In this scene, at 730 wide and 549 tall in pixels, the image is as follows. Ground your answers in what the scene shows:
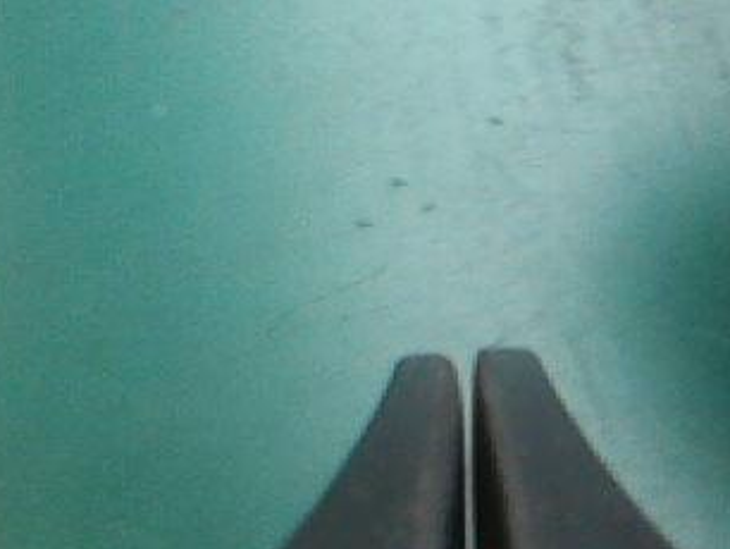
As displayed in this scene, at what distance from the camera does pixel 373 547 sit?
0.084 meters

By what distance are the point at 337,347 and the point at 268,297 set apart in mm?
22

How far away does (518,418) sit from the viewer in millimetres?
101

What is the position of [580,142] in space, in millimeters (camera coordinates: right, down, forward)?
(56, -34, 304)

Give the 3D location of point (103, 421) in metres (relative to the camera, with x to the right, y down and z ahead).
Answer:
(-0.061, 0.034, 0.291)

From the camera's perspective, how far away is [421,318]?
29.4 cm

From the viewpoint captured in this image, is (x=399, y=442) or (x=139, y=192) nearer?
(x=399, y=442)

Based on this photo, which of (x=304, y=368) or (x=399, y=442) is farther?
(x=304, y=368)

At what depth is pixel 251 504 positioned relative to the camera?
0.929 ft

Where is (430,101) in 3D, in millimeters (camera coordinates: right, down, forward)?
(17, -46, 310)

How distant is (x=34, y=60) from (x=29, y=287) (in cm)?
6.4

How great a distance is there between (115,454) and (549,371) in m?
0.104

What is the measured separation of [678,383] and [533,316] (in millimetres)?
38

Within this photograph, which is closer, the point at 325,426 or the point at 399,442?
the point at 399,442

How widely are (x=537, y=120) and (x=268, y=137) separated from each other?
0.071 meters

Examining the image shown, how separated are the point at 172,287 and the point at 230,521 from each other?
58mm

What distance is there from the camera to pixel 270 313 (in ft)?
0.974

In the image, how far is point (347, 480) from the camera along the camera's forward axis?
3.69 inches

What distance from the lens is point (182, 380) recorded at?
293 mm

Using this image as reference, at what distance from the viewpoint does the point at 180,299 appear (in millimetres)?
299

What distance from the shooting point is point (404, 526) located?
0.284 ft
